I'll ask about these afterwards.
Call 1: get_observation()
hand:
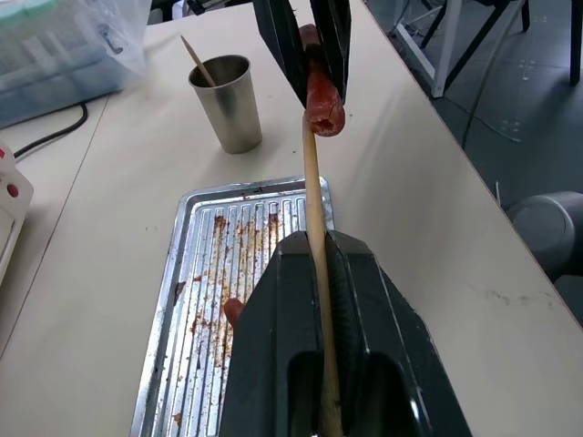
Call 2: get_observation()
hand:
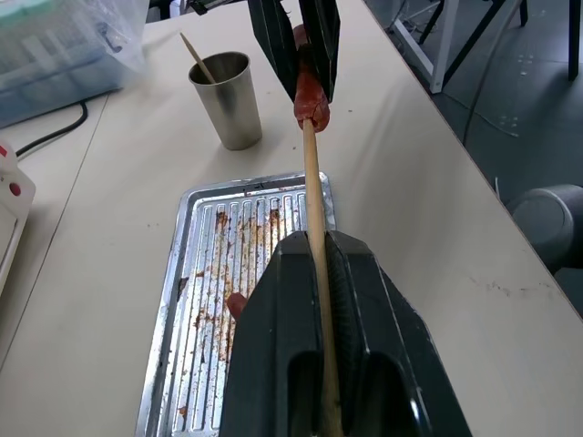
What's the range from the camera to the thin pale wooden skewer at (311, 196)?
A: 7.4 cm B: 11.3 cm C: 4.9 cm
B
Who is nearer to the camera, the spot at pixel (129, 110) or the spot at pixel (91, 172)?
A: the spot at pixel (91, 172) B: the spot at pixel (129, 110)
A
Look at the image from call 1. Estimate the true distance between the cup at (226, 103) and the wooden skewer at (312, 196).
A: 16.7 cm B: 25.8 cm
B
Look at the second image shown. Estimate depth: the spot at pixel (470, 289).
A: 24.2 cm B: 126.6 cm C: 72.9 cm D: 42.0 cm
A
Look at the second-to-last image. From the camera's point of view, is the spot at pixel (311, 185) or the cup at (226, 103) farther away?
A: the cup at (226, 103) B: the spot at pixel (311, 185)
A
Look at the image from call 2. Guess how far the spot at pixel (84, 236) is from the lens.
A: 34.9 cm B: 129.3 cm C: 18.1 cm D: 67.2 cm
A
